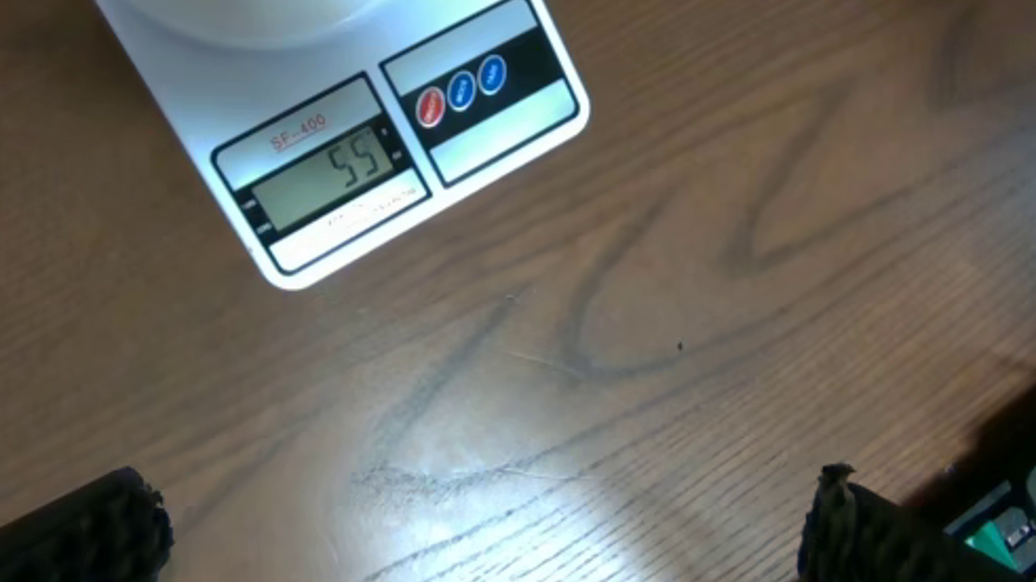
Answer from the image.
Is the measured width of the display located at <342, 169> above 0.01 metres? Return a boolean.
true
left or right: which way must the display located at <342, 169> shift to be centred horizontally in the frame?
right
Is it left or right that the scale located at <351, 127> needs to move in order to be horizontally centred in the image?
right
